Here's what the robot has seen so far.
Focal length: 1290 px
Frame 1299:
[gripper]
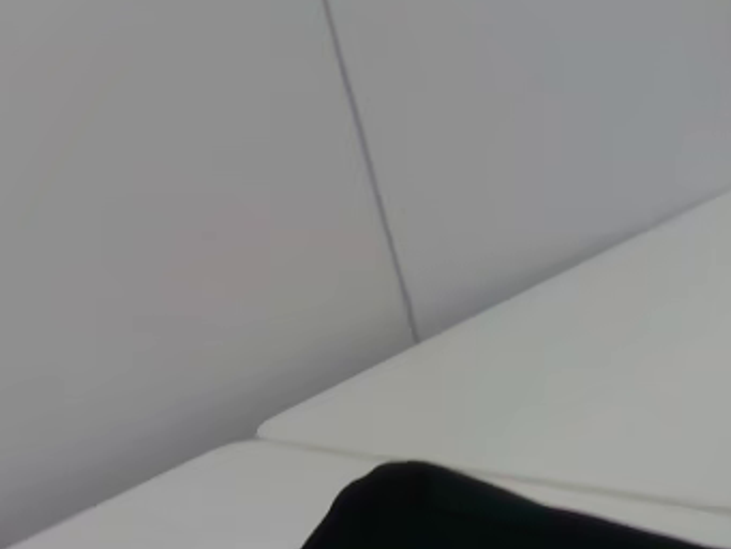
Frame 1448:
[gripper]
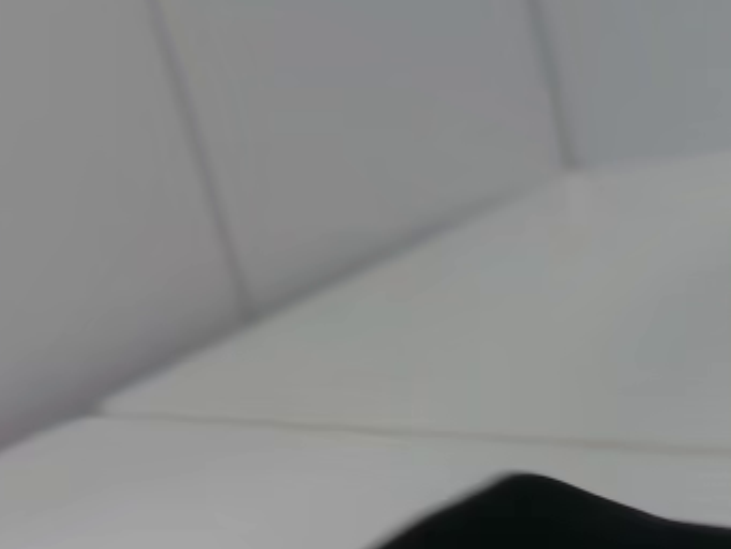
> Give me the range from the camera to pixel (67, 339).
91.3cm
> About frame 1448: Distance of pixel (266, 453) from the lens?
67.1cm
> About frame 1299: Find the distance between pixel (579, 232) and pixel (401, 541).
55.4cm
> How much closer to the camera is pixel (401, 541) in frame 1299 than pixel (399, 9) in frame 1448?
54.3cm
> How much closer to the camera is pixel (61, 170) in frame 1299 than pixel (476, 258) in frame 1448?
16.1cm
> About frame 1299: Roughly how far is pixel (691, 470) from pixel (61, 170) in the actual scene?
45.2cm
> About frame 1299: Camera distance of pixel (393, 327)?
98.2cm
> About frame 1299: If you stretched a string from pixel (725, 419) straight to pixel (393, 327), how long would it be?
36.8cm
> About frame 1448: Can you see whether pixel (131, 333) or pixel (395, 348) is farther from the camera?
Pixel (131, 333)
